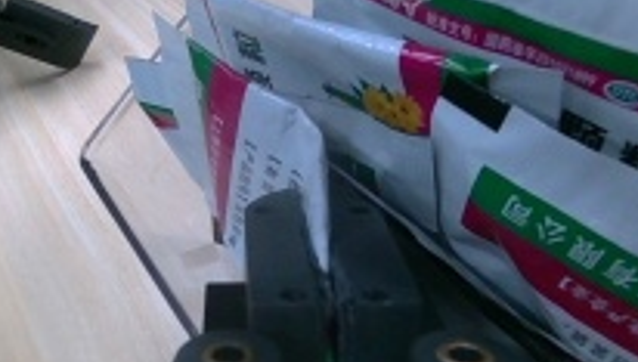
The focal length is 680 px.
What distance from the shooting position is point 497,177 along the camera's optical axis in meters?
0.098

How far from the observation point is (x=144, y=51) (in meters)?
0.308

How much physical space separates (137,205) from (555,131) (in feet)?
0.593

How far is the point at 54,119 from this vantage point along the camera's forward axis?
0.282m

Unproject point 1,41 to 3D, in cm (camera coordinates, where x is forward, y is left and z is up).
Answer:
(27.6, 13.5, 6.0)

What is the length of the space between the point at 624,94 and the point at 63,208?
20.7cm

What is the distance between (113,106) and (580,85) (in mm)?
228

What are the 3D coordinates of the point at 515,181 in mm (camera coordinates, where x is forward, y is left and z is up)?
(96, -27, 0)

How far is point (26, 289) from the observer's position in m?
0.221

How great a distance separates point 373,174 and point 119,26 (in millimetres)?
261

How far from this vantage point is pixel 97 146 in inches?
10.48

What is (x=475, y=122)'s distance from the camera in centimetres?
9.7

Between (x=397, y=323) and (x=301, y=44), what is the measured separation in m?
0.050

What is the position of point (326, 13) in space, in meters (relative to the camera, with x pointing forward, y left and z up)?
(0.116, -0.001, 0.028)

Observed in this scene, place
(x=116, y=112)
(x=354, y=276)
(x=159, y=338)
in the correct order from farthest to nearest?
1. (x=116, y=112)
2. (x=159, y=338)
3. (x=354, y=276)

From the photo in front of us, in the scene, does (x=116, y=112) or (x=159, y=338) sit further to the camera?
(x=116, y=112)

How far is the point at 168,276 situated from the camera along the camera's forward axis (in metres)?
0.219

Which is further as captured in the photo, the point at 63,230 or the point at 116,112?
the point at 116,112

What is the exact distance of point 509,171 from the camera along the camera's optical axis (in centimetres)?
9.6

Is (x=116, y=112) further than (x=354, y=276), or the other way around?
(x=116, y=112)

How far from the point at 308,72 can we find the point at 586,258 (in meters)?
0.046

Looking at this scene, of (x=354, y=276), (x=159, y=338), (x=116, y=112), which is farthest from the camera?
(x=116, y=112)

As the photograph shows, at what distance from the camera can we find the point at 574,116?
9.3 cm
